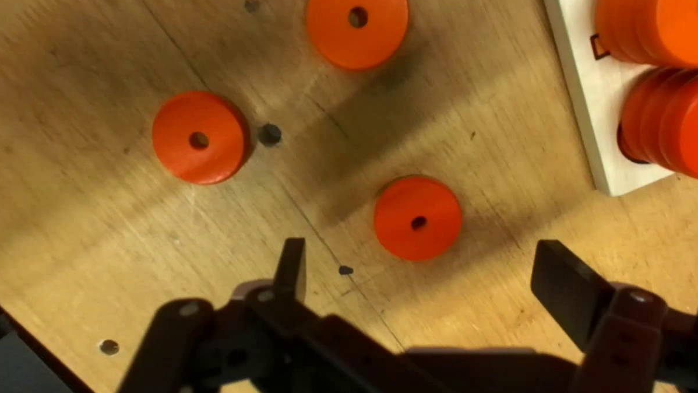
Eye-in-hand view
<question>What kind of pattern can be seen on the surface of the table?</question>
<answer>The table shows a wood grain with some dark marks and scratches.</answer>
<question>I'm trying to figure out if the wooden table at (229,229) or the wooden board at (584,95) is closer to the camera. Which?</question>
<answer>wooden board</answer>
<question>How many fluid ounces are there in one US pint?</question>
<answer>16 US fluid ounces.</answer>
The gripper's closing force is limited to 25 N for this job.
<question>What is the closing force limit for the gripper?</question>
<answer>The closing force limit is 25 N.</answer>
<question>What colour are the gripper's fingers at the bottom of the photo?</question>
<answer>The gripper's fingers are black.</answer>
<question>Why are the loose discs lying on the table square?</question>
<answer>They aren't square; the loose discs on the table are round.</answer>
